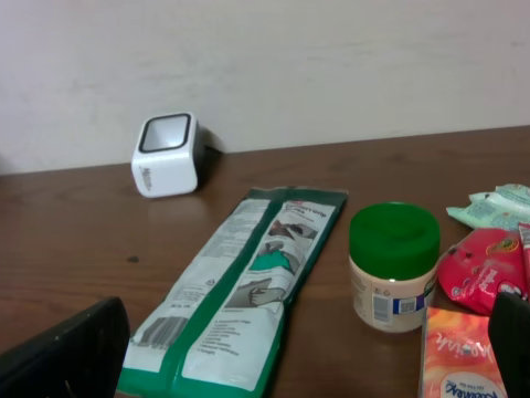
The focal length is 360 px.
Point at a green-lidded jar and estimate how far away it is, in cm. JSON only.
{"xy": [393, 228], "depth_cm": 25.7}
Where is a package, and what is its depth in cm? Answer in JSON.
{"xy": [513, 205], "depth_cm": 35.8}
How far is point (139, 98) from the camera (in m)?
0.596
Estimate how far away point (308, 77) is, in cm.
56.7
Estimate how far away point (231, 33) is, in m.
0.536
